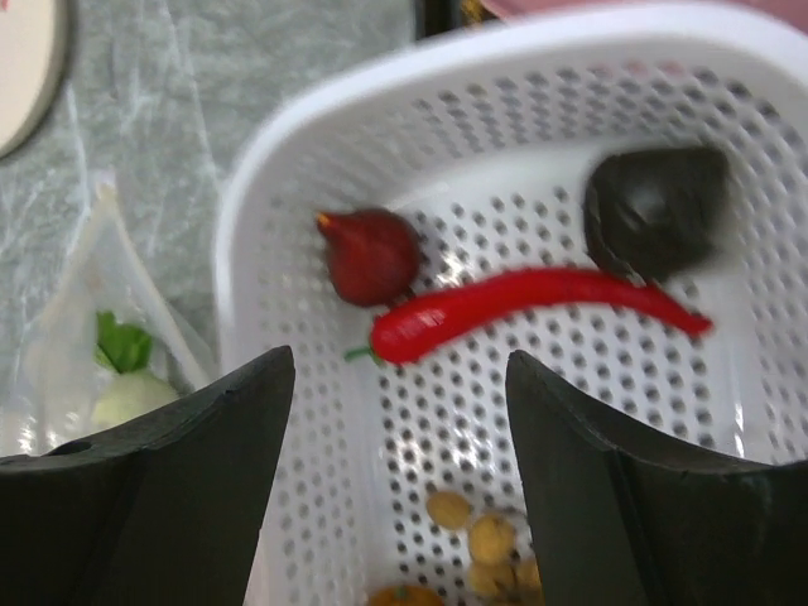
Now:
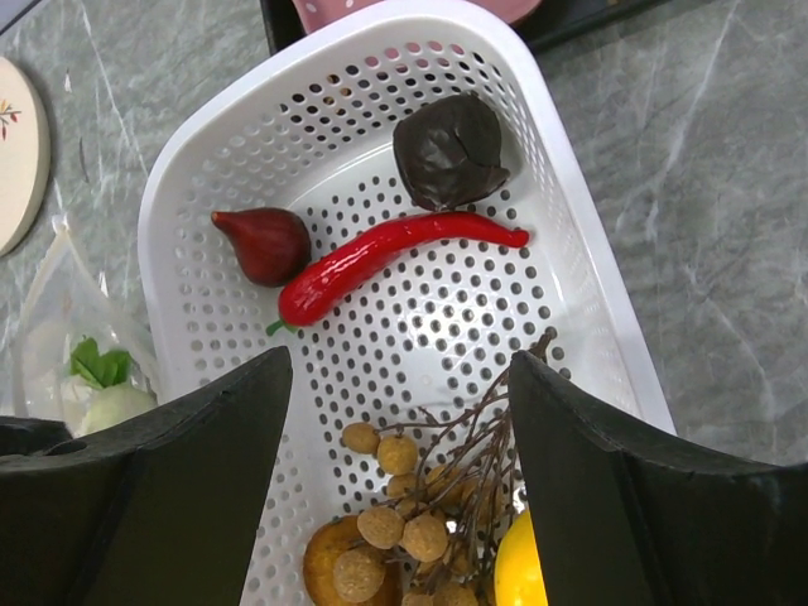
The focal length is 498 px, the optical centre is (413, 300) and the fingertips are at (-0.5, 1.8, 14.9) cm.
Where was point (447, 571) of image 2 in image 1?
out of view
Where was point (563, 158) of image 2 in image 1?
out of view
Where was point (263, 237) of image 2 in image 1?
[375, 252]
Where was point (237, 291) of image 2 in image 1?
[319, 304]
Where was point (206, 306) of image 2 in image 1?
[284, 319]
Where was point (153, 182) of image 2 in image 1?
[252, 160]
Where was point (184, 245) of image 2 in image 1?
[273, 243]
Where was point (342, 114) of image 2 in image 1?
[515, 118]
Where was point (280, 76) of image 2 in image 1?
[470, 65]
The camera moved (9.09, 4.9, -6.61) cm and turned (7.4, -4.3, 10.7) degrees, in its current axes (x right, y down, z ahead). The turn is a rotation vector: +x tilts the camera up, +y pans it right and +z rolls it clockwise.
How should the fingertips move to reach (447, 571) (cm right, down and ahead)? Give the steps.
Match in image 1: out of view, so can't triangulate
Depth ≈ 25.1 cm
Right of the camera = (x - centre x) * depth / focal length = (447 - 413) * 25.1 / 498 = 1.7 cm
Down from the camera = (y - centre y) * depth / focal length = (571 - 300) * 25.1 / 498 = 13.7 cm
From the fingertips = (right, down, depth) - fingertips = (1.7, 13.7, 25.1) - (-0.5, 1.8, 14.9) = (2.2, 11.9, 10.2) cm
If I closed now, would that point be between the fingertips? no
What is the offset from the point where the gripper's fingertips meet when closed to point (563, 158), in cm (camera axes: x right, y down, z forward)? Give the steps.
Match in image 1: out of view, so can't triangulate
Depth ≈ 19.7 cm
Right of the camera = (x - centre x) * depth / focal length = (563 - 413) * 19.7 / 498 = 5.9 cm
Down from the camera = (y - centre y) * depth / focal length = (158 - 300) * 19.7 / 498 = -5.6 cm
From the fingertips = (right, down, depth) - fingertips = (5.9, -5.6, 19.7) - (-0.5, 1.8, 14.9) = (6.4, -7.4, 4.8) cm
If I closed now, would that point be between the fingertips? no
